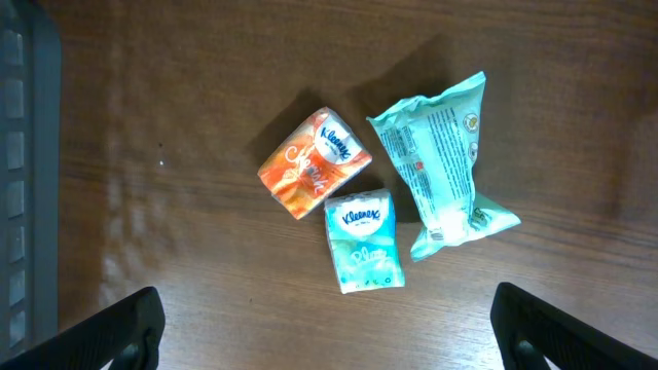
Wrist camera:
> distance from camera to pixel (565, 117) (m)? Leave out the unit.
0.255
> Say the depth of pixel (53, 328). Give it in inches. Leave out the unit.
12.7
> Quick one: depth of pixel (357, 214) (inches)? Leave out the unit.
9.9
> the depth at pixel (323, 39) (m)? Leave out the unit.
0.259
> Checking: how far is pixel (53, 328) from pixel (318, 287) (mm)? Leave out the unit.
265
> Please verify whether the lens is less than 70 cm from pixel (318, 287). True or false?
true
